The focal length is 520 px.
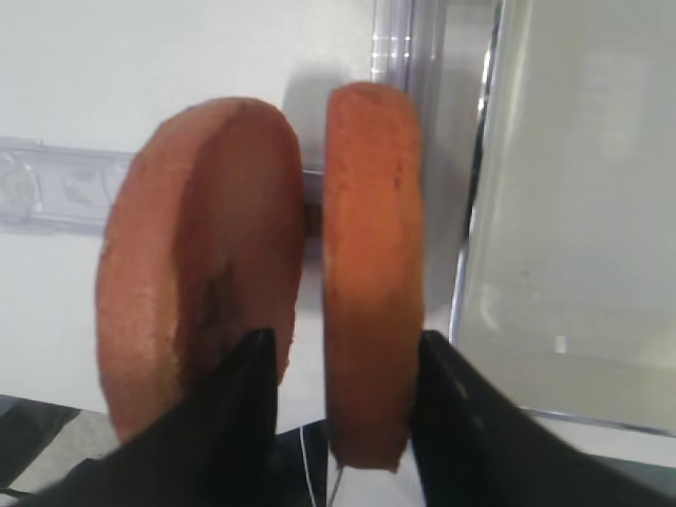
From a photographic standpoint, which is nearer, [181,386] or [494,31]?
[181,386]

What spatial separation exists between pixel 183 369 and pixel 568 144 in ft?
0.432

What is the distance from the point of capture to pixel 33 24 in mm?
187

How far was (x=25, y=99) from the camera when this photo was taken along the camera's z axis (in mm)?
198

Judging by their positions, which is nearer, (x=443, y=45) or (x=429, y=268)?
(x=443, y=45)

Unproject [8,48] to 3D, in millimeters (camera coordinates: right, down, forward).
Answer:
(-122, -67, 192)

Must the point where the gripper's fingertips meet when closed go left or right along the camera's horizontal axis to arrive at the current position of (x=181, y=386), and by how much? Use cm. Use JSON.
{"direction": "left", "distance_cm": 3.2}

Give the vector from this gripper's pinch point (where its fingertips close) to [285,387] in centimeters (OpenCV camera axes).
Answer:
(-2.4, 4.0, 10.2)

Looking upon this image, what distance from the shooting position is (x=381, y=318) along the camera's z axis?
0.289 ft

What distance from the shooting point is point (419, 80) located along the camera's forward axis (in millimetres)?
166

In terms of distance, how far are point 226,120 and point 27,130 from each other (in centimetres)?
13.0

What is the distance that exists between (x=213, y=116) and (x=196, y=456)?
0.236 feet

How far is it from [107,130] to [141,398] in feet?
0.417

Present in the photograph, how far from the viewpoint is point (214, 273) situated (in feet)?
0.363

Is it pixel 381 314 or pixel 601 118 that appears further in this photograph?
pixel 601 118

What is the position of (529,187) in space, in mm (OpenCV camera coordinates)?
(63, -14, 171)

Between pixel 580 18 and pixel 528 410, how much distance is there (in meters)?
0.124

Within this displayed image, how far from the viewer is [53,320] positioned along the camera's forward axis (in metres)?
0.234

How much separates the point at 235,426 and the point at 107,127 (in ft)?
0.491

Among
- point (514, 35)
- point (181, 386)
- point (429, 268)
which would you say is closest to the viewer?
point (181, 386)

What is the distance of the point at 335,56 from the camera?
0.555ft

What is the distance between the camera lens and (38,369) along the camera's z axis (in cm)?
24.7

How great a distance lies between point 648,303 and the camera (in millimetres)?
176

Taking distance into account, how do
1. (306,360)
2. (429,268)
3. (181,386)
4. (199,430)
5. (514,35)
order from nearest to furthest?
(199,430) → (181,386) → (514,35) → (429,268) → (306,360)

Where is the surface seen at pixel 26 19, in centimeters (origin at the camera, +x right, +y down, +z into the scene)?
(-11.2, -7.5, 18.7)

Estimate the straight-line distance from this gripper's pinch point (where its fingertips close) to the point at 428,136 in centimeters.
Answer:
8.3

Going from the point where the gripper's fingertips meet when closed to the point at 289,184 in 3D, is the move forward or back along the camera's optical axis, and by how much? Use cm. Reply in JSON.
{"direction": "forward", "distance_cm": 3.6}
